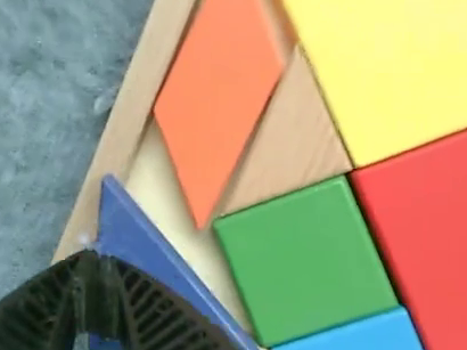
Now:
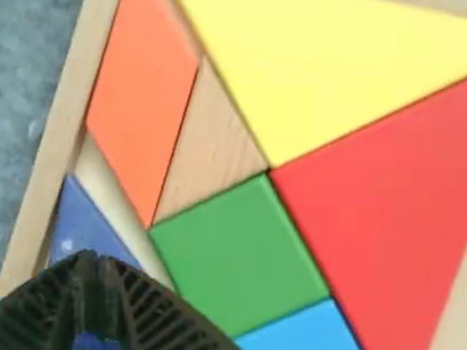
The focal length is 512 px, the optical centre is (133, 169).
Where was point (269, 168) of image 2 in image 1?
[353, 168]
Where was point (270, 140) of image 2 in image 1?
[357, 139]
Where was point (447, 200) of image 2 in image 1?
out of view
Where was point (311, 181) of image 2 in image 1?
[401, 185]
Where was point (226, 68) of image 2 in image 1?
[318, 57]
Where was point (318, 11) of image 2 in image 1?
[426, 3]
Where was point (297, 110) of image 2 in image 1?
[393, 108]
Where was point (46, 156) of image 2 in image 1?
[112, 136]
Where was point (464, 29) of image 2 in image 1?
out of view
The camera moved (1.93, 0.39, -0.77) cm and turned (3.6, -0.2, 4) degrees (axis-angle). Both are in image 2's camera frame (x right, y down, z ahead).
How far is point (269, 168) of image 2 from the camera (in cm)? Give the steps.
Match in image 1: (353, 168)
Lens distortion: small
Without the rotation = (353, 168) rotated by (-3.6, 0.2, -4) degrees = (356, 185)
Shift in x = 356 - 269 = 87 px
Pixels from centre = 356 - 133 = 223 px
Depth = (focal length × move right - pixels from centre × move ahead) / shift = (512 × 1.93 - 223 × (-0.77)) / 87 = (988.16 - (-171.71)) / 87 = 1159.87 / 87 = 13.3 cm
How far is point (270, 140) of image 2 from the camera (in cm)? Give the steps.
Match in image 1: (357, 139)
Lens distortion: small
Without the rotation = (357, 139) rotated by (-3.6, 0.2, -4) degrees = (357, 156)
Shift in x = 357 - 270 = 87 px
Pixels from centre = 357 - 133 = 224 px
Depth = (focal length × move right - pixels from centre × move ahead) / shift = (512 × 1.93 - 224 × (-0.77)) / 87 = (988.16 - (-172.48)) / 87 = 1160.64 / 87 = 13.3 cm
